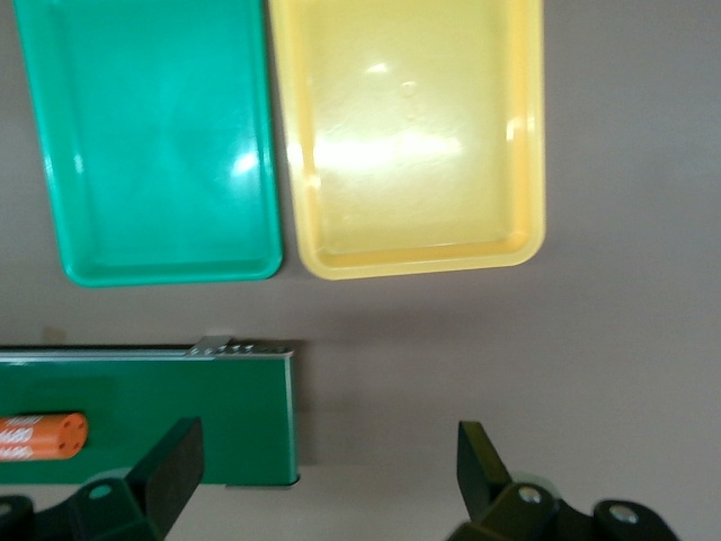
Question: Distance, the surface at (421,423) to the surface at (7,348)?
Answer: 0.524 meters

Question: How far is the surface at (203,469) from where the picture was taken?
Answer: 0.150 meters

Question: Can you tell how far the surface at (421,423) is from the camera?
Answer: 0.539 meters

Question: Please report the distance between the lens and the surface at (651,365).
Answer: 0.517 meters

Question: Depth reading at the surface at (7,348)?
Answer: 0.538 meters

Question: depth from camera for the surface at (423,260)
Answer: 0.480 meters

